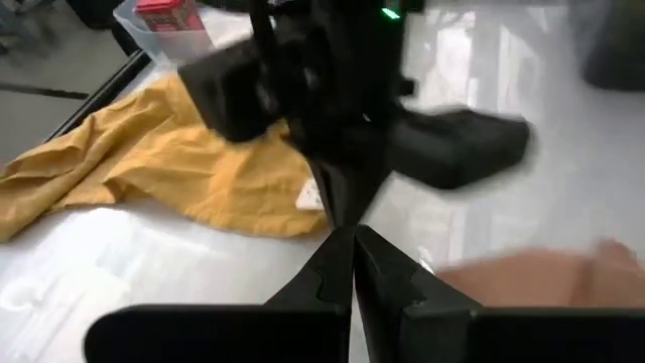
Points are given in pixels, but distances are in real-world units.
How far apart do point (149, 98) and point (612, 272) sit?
1.526ft

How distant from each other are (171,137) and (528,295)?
14.07 inches

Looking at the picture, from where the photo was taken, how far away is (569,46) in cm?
35.5

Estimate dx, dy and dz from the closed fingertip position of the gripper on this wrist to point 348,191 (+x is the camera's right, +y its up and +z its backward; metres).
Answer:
(0.003, 0.015, -0.079)

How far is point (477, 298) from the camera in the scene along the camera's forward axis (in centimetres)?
20.2

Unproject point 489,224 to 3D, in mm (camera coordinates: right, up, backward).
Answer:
(129, -31, -255)

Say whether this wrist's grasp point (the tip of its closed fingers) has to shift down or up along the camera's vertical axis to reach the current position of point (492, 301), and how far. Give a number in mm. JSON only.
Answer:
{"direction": "down", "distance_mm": 53}

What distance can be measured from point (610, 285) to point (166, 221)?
0.345m

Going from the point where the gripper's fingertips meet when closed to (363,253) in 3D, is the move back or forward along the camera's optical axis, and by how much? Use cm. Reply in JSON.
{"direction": "back", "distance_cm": 2.5}

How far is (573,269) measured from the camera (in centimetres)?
19.3

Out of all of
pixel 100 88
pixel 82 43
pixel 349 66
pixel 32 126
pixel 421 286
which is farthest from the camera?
pixel 82 43

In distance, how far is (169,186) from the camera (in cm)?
31.8

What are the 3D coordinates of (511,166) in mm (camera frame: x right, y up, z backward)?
(72, 7, -124)

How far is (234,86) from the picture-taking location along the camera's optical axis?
0.391 ft

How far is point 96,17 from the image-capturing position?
107.99 inches

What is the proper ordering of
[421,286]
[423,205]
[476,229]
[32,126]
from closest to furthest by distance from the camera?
[421,286] < [476,229] < [423,205] < [32,126]

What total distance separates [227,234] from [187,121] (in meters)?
0.171

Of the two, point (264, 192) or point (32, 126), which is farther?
point (32, 126)

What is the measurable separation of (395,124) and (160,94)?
0.355 m

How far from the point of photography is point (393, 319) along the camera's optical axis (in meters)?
0.064

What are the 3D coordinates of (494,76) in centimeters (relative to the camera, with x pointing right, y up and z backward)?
(18.4, 11.7, -35.2)

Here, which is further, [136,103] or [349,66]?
[136,103]

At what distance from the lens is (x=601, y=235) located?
234 mm

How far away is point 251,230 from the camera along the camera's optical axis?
0.951 feet

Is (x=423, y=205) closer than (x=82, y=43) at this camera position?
Yes

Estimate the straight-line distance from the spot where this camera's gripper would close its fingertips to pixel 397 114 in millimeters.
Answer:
66

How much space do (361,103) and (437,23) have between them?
35.1cm
